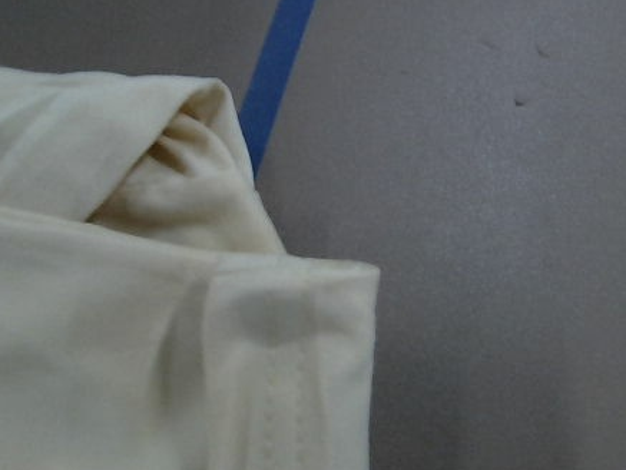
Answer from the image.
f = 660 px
how far away is the surface at 199,240 from the surface at 361,413 5.6 cm
how far away is the surface at 456,235 from the surface at 509,285 2.0 cm
Let me know the depth of the surface at 199,240. 16.4 cm
From this vantage point, how far off is the surface at 156,454? 14.8 cm
Range to the surface at 76,360? 14.8 cm
So how far away from us is the surface at 456,235 in this picture? 18.5 cm
